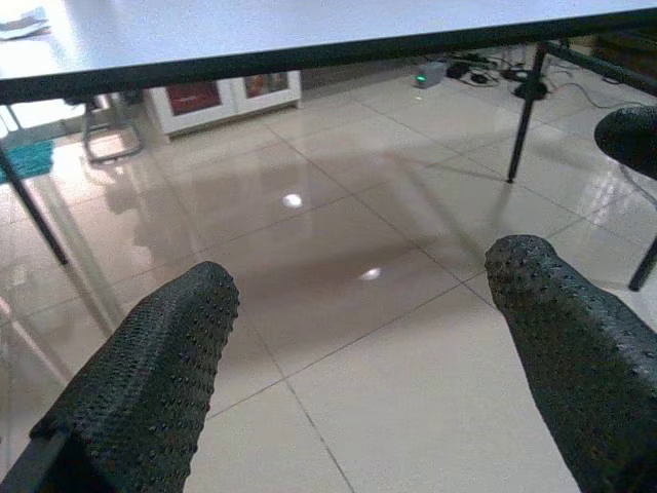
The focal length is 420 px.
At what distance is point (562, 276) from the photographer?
0.272 feet

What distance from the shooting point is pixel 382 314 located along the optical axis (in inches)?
39.24

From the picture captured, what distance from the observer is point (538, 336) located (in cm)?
8.1

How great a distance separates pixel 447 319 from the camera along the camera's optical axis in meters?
0.98

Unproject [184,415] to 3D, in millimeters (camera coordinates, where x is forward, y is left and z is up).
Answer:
(68, 25, -28)

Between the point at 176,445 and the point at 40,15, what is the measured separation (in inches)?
26.10

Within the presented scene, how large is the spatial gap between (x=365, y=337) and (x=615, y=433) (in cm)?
91.2

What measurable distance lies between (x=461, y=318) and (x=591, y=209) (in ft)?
2.15

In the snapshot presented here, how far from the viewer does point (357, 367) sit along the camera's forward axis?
0.90 meters

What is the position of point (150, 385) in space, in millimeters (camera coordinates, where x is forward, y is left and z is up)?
(63, 28, -21)

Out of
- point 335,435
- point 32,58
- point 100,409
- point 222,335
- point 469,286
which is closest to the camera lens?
point 100,409

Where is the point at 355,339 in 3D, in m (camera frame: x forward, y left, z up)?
(0.949, -0.049, -0.215)

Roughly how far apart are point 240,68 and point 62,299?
94.0 cm

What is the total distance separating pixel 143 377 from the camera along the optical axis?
0.06 metres

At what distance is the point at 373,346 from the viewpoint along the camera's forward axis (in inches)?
36.76

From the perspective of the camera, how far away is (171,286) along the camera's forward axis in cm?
8.9

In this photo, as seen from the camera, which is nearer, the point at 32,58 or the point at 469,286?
the point at 32,58

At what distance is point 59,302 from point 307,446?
2.505ft

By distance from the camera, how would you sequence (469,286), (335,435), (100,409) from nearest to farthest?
(100,409), (335,435), (469,286)

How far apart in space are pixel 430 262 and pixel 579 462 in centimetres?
108.0

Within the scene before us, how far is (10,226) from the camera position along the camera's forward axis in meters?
1.34

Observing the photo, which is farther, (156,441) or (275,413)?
(275,413)

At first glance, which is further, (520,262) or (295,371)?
(295,371)
